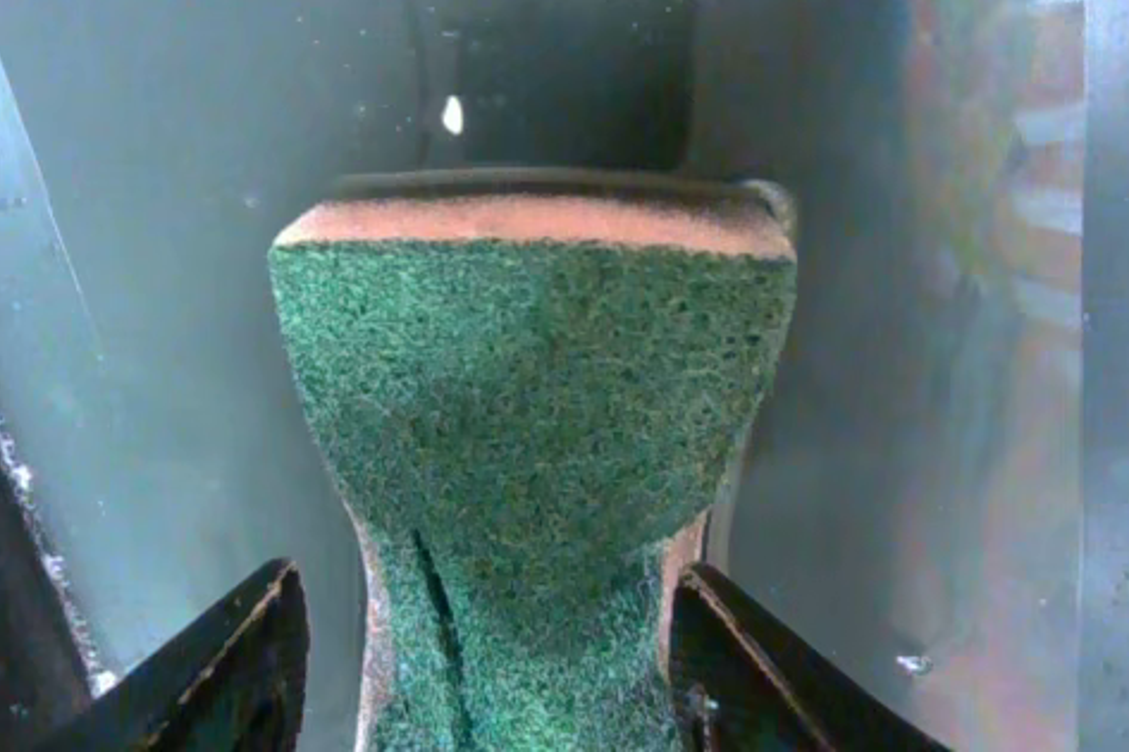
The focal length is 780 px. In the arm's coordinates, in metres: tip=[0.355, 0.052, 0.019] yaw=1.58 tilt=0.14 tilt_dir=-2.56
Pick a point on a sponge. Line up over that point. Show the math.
Sponge: at (535, 313)
Going straight down, the gripper lands at: (483, 603)
Gap right in the picture ≈ 0.005 m
Gap up in the picture ≈ 0.040 m
Picture right, in the arm's axes = (cos(yaw), sin(yaw)) = (cos(1.58), sin(1.58)) = (-0.009, 1.000)
Picture up, in the arm's axes = (-sin(yaw), cos(yaw)) = (-1.000, -0.009)
Move = gap right × picture right + gap up × picture up = 0.005 × (-0.009, 1.000) + 0.040 × (-1.000, -0.009) = (-0.040, 0.005) m
Goal = tip + move = (0.355, 0.052) + (-0.040, 0.005) = (0.315, 0.057) m
Distance to move = √((-0.040)² + 0.005²) = 0.040 m
Lined up before the move (within 0.02 m)? 0.040 ≥ 0.02, so no
